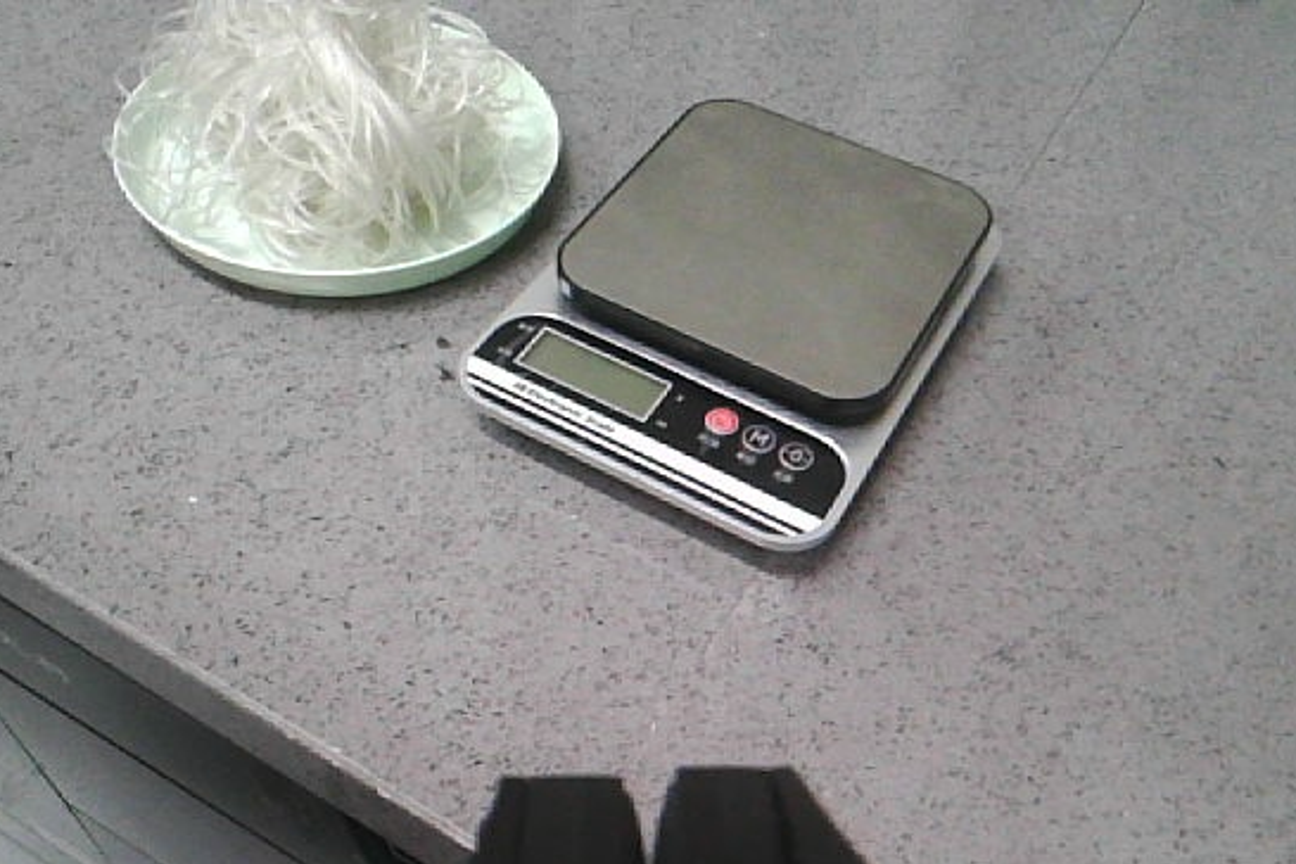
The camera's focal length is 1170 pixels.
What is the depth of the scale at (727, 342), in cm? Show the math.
Physical size ~ 14.1 cm
Opposite edges: (586, 218), (907, 404)
Size in pixels = sqrt((907 - 586)**2 + (404 - 218)**2) = 371 px
Depth = focal length * physical size / size in pixels = 1170 * 14.1 / 371 = 44.5 cm
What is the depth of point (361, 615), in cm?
37.8
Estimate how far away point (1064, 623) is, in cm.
39.8
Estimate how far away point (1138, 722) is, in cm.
37.7
